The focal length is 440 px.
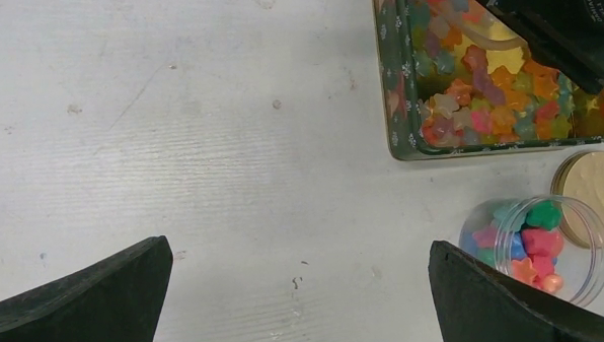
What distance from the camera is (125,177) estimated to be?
0.298 m

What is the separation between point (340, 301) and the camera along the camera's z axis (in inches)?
12.46

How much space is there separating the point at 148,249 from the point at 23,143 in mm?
213

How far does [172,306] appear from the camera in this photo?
11.57 inches

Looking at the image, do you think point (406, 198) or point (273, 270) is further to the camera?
point (406, 198)

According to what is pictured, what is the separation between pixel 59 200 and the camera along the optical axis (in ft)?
0.948

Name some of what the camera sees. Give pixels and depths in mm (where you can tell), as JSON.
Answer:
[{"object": "green tin", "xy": [385, 61], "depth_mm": 331}, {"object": "small clear jar", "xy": [535, 249]}]

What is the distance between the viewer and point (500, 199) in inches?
13.82

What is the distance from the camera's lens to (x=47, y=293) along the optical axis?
0.093 meters

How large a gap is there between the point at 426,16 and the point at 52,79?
272mm

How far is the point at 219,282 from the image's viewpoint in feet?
0.990

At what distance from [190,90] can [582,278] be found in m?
0.354

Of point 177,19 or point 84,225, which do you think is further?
point 177,19

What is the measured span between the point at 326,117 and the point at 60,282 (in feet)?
0.825

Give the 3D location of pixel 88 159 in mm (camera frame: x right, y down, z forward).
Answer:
(-142, -7, 295)

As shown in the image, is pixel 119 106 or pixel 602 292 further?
pixel 602 292

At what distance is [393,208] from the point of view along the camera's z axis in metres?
0.333

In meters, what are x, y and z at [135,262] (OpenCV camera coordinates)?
(-0.046, 0.025, 0.120)
